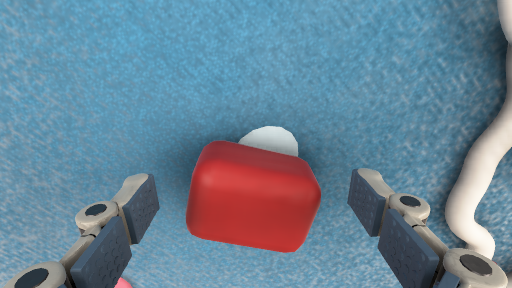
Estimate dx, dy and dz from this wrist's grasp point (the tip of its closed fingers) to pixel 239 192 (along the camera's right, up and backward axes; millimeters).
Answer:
(-7, 1, 19)

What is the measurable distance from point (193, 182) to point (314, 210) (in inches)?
2.48

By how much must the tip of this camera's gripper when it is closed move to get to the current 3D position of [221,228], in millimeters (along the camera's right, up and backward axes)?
(-17, -19, 11)

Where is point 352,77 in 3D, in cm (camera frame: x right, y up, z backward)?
(5.6, 3.9, -14.4)

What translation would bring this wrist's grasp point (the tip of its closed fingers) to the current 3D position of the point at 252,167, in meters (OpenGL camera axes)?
(-0.001, 0.013, 0.013)

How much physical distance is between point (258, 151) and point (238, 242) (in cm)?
5.1

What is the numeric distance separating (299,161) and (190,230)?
0.234ft

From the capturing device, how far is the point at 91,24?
0.13 metres

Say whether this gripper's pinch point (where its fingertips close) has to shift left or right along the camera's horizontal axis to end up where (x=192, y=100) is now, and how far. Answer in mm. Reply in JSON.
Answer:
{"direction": "left", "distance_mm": 36}

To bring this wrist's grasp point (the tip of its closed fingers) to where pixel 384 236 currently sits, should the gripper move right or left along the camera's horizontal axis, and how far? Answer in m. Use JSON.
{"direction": "right", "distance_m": 0.055}

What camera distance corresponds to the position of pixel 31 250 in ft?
0.61

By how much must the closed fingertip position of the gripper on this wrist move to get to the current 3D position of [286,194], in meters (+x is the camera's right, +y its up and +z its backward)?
(0.016, 0.000, 0.016)

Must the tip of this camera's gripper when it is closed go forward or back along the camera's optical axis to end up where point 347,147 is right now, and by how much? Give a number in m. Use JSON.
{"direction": "forward", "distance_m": 0.023}

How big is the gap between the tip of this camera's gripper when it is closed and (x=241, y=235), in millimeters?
26

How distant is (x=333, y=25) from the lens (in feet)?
0.44

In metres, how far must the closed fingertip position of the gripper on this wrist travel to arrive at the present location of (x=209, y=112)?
0.05

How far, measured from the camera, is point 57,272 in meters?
0.07

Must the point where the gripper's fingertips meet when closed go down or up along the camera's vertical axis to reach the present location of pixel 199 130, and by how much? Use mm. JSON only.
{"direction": "up", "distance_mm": 33}

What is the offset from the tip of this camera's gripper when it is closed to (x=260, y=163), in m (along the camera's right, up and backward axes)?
(0.003, 0.014, 0.008)

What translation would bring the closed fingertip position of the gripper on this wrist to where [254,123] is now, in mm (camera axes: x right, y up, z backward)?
(0, 37, -15)
